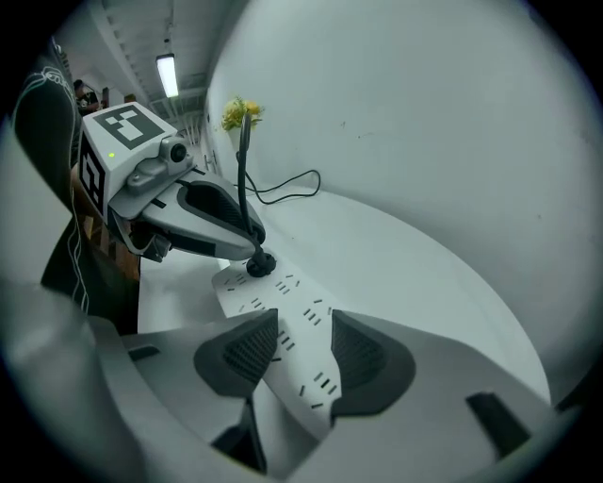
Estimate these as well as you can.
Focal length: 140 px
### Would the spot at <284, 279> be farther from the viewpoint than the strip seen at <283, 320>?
Yes

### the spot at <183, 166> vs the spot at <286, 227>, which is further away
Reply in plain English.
Of the spot at <183, 166> and the spot at <286, 227>, the more remote from the camera is the spot at <286, 227>.

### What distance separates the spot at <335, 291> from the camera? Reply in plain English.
The estimated depth of the spot at <335, 291> from the camera is 160 millimetres.

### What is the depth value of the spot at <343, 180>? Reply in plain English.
From where the picture was taken, the spot at <343, 180> is about 428 millimetres away.

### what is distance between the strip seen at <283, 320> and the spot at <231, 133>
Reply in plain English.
From the strip seen at <283, 320> to the spot at <231, 133> it is 536 millimetres.

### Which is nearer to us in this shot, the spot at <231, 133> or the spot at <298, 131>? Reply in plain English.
Of the spot at <298, 131> and the spot at <231, 133>, the one nearer the lens is the spot at <231, 133>.

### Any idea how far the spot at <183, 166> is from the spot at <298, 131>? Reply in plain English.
The vector from the spot at <183, 166> to the spot at <298, 131> has a length of 531 millimetres.

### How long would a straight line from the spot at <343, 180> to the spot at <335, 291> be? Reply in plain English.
The 3D distance between the spot at <343, 180> and the spot at <335, 291> comes to 381 millimetres.

